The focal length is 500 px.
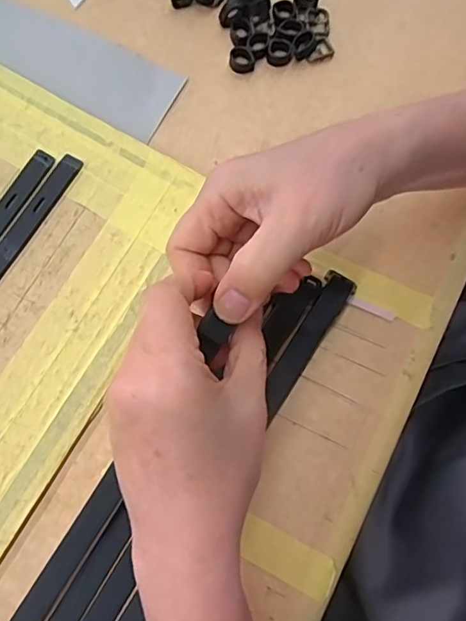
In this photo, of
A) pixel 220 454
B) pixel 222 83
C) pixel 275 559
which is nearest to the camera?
pixel 220 454

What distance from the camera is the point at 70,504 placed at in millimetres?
295

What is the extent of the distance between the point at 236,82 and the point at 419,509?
13.42 inches

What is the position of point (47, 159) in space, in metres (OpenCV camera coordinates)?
(-0.134, -0.109, 0.350)

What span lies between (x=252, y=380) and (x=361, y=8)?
0.338 meters

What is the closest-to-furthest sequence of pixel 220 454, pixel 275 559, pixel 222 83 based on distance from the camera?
pixel 220 454 → pixel 275 559 → pixel 222 83

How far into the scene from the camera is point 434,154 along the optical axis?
276 millimetres

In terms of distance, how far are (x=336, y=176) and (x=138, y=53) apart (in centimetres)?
23.7

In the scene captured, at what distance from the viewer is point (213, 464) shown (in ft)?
0.690

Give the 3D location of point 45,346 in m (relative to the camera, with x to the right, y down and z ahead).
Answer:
(-0.123, 0.023, 0.313)

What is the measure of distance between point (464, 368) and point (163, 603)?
1.050 feet

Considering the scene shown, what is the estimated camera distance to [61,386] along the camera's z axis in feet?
1.011

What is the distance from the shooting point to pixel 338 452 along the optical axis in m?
0.313

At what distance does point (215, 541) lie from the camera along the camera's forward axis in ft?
0.696

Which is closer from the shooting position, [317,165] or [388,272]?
[317,165]

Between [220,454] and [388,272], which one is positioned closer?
[220,454]

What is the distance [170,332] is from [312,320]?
0.141m

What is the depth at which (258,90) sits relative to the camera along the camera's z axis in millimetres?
390

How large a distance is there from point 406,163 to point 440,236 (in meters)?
0.114

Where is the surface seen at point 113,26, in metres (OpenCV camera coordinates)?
(-0.097, -0.229, 0.400)

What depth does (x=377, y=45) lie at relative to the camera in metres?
0.409

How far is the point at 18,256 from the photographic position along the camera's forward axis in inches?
12.95

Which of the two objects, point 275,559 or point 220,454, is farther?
point 275,559
